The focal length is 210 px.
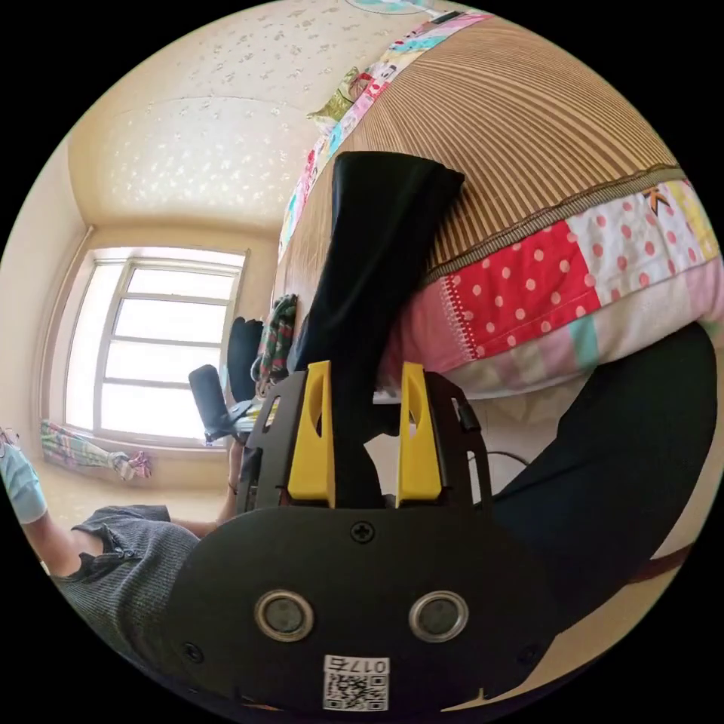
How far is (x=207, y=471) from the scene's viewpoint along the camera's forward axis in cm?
151.3

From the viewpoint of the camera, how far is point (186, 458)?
1.44 meters

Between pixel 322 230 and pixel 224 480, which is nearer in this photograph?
pixel 322 230

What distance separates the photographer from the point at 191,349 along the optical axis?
1708 mm

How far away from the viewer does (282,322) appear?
72.7 centimetres

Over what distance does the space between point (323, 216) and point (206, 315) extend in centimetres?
194.1

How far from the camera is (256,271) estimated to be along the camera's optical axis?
191.2 cm

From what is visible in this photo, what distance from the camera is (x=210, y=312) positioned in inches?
72.29

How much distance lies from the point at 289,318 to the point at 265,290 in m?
1.52

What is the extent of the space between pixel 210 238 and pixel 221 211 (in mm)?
329

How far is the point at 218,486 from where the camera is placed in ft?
5.02

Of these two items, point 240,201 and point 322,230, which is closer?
point 322,230

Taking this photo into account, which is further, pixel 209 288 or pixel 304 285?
pixel 209 288

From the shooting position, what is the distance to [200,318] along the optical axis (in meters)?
1.78

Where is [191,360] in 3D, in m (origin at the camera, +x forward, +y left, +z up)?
(1.697, 1.705, 0.100)

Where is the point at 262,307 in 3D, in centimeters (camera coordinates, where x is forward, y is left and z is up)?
(191.9, 100.8, 62.2)

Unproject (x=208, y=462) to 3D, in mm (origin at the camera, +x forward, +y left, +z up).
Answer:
(1534, 1430, -847)

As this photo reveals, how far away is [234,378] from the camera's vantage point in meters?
0.93

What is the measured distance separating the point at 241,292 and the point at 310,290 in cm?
171.9

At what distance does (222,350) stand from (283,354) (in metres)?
1.55

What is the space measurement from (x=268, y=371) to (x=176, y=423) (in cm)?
172.5
